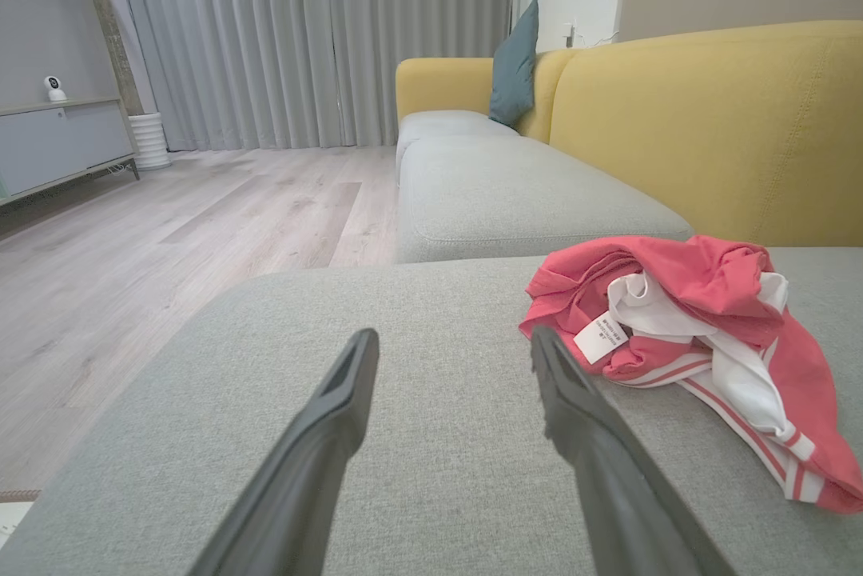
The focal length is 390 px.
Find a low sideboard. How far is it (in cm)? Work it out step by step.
Pixel: (20, 151)
Edges: (24, 107), (39, 190)
Size in the image = √((39 - 24)² + (190 - 107)²) = 84 px
Real size ≈ 38.2 cm
Distance = focal length × real size / size in the image = 390 × 38.2 / 84 = 177.4 cm
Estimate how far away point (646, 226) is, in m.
0.702
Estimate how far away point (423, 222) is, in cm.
72.2
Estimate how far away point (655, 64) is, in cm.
91.0
